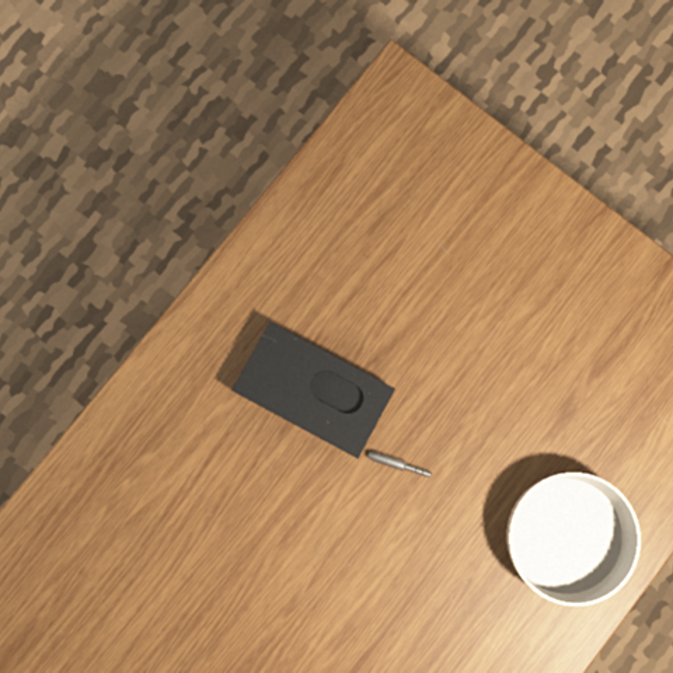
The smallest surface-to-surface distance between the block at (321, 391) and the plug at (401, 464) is 7mm.
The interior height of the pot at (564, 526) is 53mm.
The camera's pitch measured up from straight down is 7 deg.
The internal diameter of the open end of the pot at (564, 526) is 127mm.
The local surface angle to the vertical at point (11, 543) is 90 deg.
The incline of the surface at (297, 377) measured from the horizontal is 0 deg.
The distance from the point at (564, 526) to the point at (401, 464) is 183mm.
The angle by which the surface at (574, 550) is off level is 0 deg.
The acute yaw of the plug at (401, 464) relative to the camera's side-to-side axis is 19 deg.
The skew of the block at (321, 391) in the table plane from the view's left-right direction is 28 deg.
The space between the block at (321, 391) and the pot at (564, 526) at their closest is 165mm.
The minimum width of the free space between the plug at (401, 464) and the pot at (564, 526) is 92mm.
